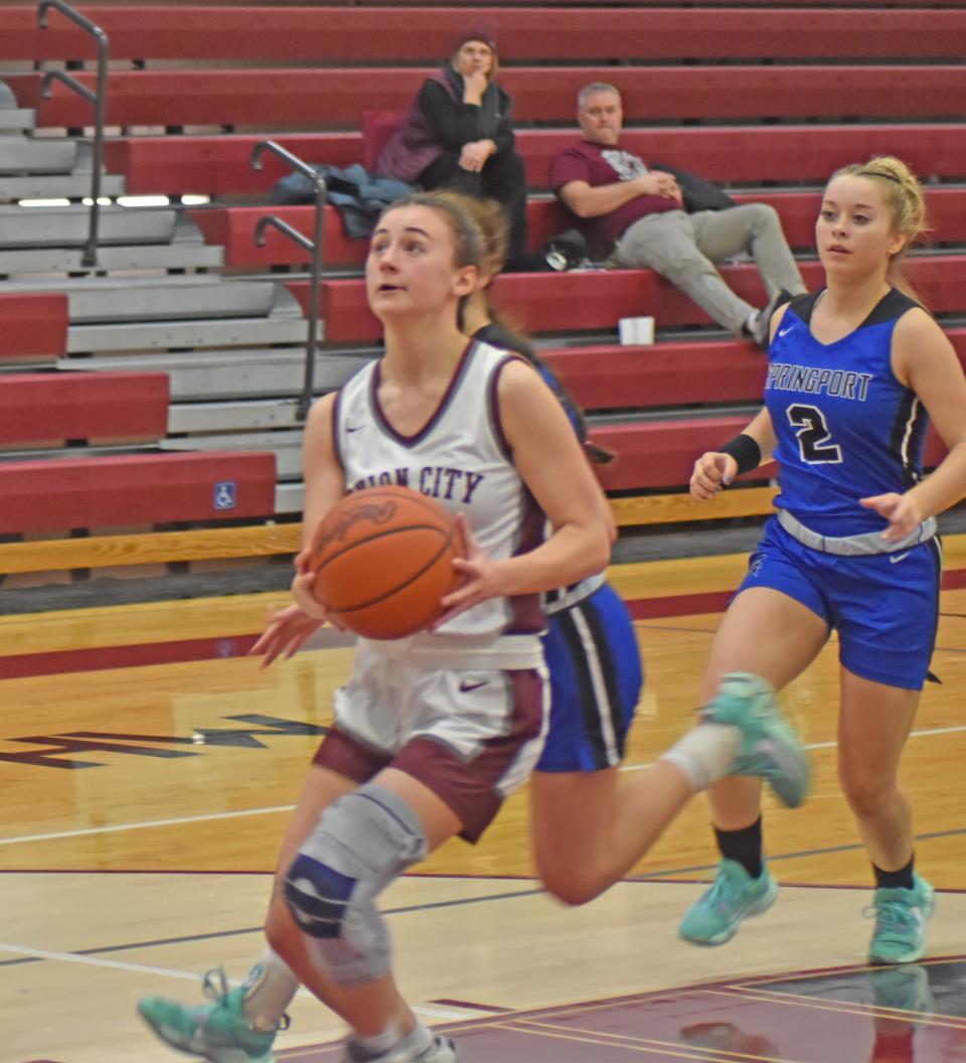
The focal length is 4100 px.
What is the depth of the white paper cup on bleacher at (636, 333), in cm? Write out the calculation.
Edge pixels: (618, 331), (655, 331)
True span ≈ 18.8 cm
Apparent span = 655 − 618 = 37 px
Depth = focal length × true span ÷ apparent span = 4100 × 18.8 ÷ 37 = 2083.2 cm
